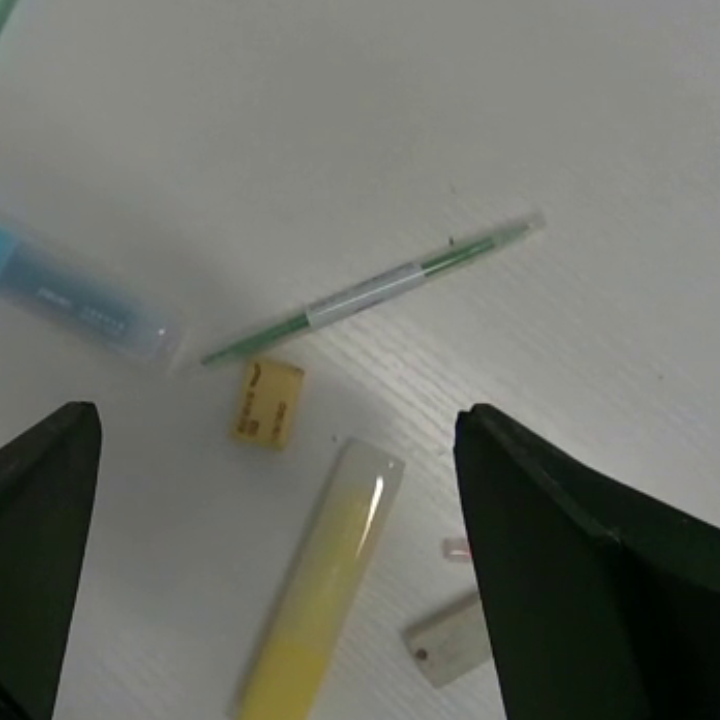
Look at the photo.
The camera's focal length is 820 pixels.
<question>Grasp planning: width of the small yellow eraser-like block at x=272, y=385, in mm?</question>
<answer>Around 20 millimeters.</answer>
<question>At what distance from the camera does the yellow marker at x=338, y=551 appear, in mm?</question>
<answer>Around 305 millimeters.</answer>
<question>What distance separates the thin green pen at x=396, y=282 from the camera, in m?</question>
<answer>Around 0.318 meters.</answer>
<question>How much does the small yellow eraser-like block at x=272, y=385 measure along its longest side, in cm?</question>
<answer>Around 3.2 centimeters.</answer>
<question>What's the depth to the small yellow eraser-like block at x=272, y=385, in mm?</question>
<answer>Around 309 millimeters.</answer>
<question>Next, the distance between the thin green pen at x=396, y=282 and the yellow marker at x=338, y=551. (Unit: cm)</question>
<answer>Around 10.5 centimeters.</answer>
